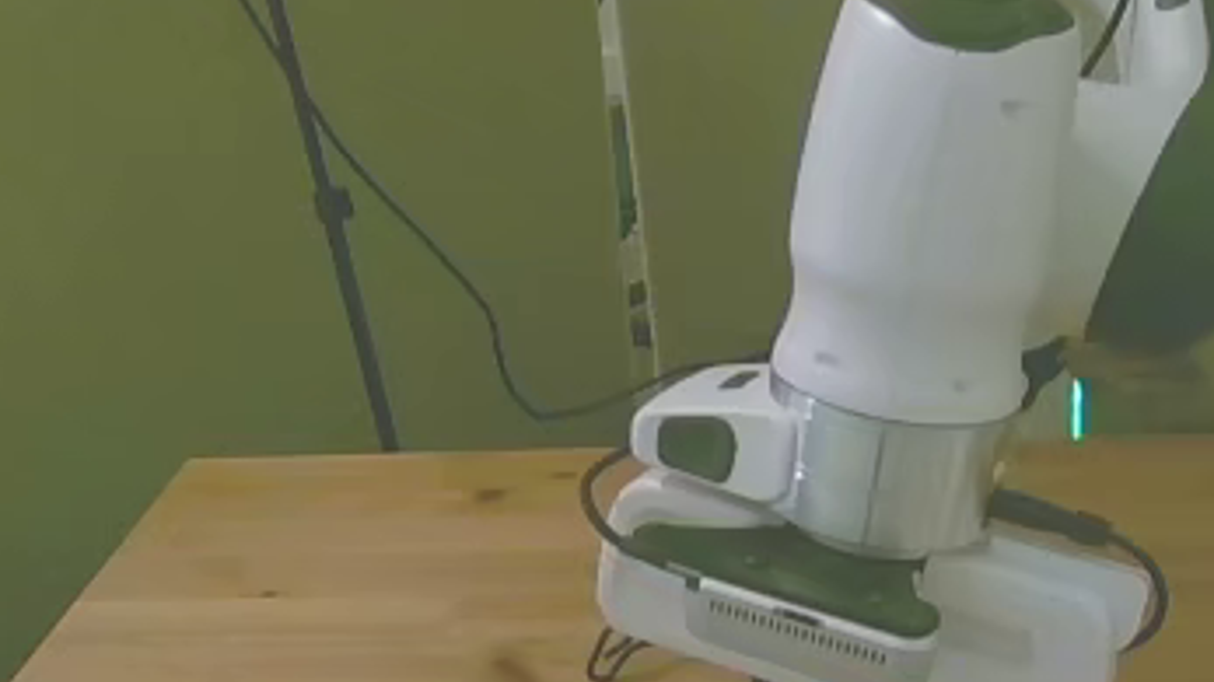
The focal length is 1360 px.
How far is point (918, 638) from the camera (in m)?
0.483
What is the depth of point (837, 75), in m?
0.410
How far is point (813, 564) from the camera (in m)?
0.491
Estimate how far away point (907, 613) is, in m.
0.484
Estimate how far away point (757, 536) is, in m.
0.496
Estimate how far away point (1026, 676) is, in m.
0.472
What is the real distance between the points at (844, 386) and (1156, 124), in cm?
15.7
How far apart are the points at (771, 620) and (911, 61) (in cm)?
20.5
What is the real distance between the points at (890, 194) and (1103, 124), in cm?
12.0
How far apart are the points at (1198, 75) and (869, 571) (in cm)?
23.0
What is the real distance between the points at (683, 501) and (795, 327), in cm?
8.4
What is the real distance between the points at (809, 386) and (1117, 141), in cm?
14.5
